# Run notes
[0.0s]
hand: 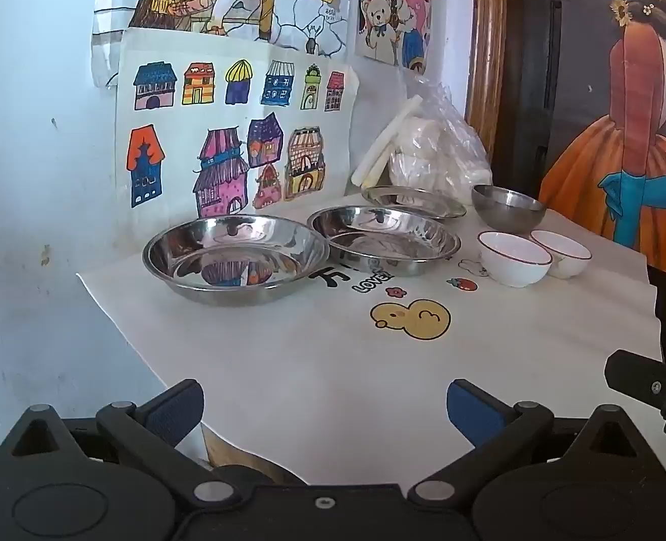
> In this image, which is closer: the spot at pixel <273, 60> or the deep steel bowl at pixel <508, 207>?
The spot at pixel <273, 60>.
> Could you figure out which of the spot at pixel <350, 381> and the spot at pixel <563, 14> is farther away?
The spot at pixel <563, 14>.
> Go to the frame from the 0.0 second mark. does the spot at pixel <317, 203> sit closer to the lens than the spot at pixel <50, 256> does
No.
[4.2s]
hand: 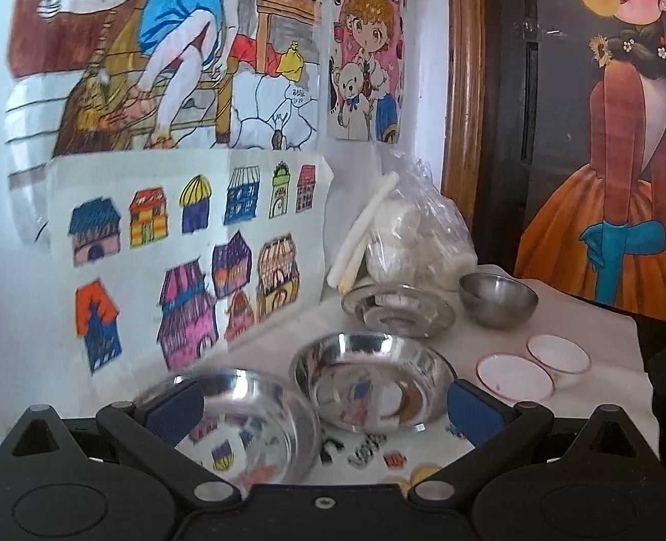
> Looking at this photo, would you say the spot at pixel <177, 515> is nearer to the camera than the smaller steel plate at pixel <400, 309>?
Yes.
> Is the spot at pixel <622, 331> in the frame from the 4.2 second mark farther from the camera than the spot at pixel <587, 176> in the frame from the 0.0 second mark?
No.
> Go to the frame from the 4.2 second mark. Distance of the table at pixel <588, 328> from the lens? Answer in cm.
52.1 centimetres.
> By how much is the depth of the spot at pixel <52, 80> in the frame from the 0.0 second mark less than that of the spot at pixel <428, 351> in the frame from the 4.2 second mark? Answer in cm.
17.3 centimetres.
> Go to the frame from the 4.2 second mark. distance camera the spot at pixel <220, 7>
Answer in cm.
29.3 centimetres.
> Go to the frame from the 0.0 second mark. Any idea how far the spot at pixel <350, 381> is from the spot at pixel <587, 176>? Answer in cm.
93.9 centimetres.
